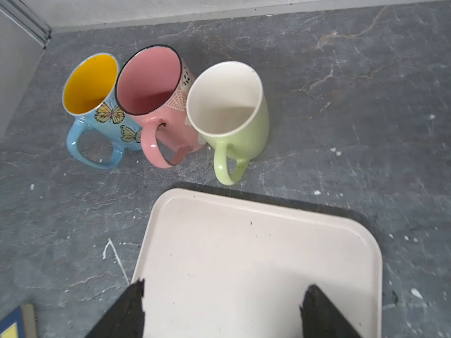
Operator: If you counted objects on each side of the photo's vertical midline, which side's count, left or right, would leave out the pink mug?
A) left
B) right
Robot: B) right
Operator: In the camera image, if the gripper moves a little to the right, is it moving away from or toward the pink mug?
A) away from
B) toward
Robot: A) away from
